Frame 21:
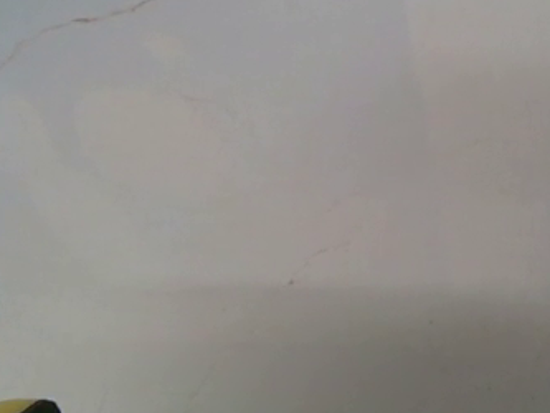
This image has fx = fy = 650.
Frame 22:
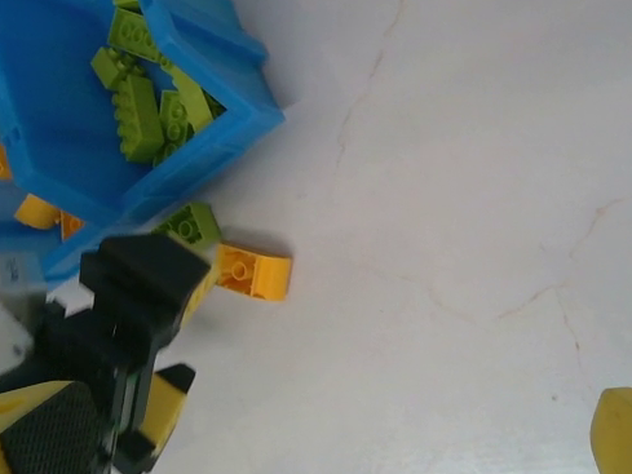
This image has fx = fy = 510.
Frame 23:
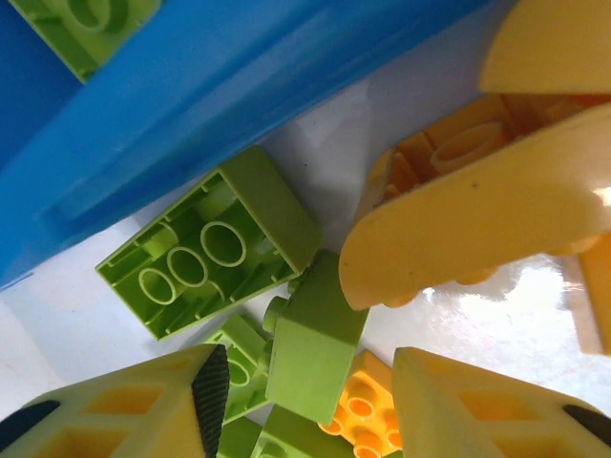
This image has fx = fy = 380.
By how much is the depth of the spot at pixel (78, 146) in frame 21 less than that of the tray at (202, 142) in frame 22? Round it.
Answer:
10 cm.
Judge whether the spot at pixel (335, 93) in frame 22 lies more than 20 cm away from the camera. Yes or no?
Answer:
Yes.
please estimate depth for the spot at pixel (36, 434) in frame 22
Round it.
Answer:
Roughly 8 cm.
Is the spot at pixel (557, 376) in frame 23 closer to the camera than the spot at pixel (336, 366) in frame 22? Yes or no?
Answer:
Yes.
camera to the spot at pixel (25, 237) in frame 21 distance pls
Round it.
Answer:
Roughly 22 cm.
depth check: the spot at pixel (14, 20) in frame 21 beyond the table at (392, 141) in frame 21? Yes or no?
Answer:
Yes.
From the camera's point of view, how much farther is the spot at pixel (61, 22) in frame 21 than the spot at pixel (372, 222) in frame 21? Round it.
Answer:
Roughly 10 cm.
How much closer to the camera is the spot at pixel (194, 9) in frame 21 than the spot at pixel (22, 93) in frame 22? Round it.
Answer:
10 cm.
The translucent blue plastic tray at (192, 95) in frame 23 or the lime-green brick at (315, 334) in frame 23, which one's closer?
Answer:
The translucent blue plastic tray.
